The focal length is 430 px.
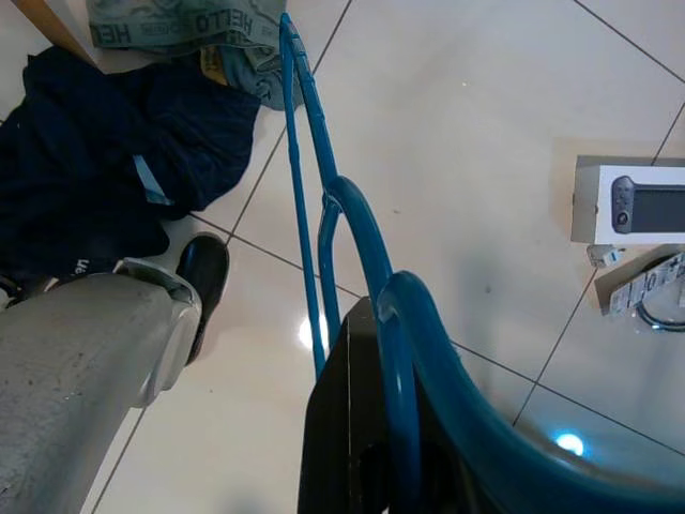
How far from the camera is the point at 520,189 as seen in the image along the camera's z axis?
2.348 ft

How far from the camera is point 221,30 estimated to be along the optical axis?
0.560 meters

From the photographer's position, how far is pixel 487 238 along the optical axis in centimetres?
71.6

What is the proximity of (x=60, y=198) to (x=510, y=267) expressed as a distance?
0.666 metres

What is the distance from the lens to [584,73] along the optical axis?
71.2 centimetres

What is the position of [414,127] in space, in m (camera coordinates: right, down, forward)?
(0.116, -0.187, 0.670)

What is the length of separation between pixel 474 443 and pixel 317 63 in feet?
2.115

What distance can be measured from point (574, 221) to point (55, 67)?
788 millimetres

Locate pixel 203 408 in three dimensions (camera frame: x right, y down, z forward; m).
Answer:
(-0.210, 0.246, 0.665)

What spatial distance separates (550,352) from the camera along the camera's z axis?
30.23 inches

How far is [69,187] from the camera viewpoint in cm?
52.5

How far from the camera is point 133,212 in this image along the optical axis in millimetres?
565

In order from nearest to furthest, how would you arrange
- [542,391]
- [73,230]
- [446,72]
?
[73,230] → [446,72] → [542,391]

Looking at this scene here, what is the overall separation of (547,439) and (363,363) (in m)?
0.876

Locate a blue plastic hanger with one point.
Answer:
(348,209)

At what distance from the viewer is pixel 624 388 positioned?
2.651ft

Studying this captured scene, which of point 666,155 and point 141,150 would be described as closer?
point 141,150

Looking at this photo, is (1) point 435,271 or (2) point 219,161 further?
(1) point 435,271
